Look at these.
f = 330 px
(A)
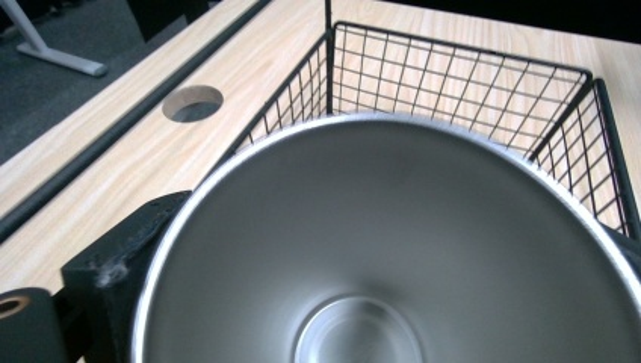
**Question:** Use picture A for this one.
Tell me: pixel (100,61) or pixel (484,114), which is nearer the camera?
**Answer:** Pixel (484,114)

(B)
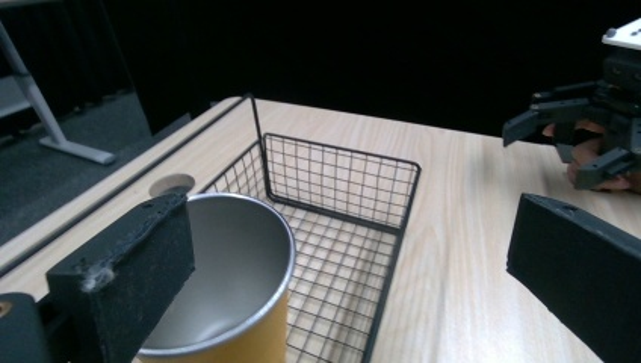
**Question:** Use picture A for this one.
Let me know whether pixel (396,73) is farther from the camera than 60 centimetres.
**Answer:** Nope

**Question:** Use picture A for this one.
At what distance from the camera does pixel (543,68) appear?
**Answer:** 31.0 centimetres

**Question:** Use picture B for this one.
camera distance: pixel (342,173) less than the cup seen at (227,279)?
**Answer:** Nope

